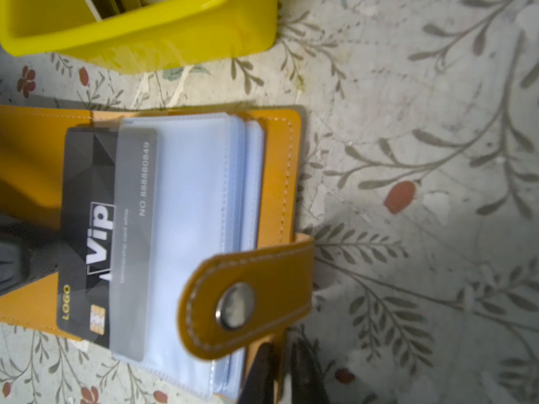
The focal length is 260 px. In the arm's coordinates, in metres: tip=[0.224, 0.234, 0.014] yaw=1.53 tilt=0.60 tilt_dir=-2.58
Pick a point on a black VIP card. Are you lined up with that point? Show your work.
Black VIP card: pixel (99, 239)
Spot straight below the gripper: (284, 352)
Offset right in the image: about -0.078 m
Offset up in the image: about 0.038 m
Image right, in the arm's axes = (cos(yaw), sin(yaw)) = (cos(1.53), sin(1.53)) = (0.041, 0.999)
Image up, in the arm's axes = (-sin(yaw), cos(yaw)) = (-0.999, 0.041)
Move = offset right * image right + offset up * image up = -0.078 * (0.041, 0.999) + 0.038 * (-0.999, 0.041) = (-0.041, -0.076) m
Goal = tip + move = (0.224, 0.234) + (-0.041, -0.076) = (0.183, 0.158) m
Length of the move = sqrt((-0.041)^2 + (-0.076)^2) = 0.086 m
Lined up (within 0.02 m)? 0.086 >= 0.02, so no
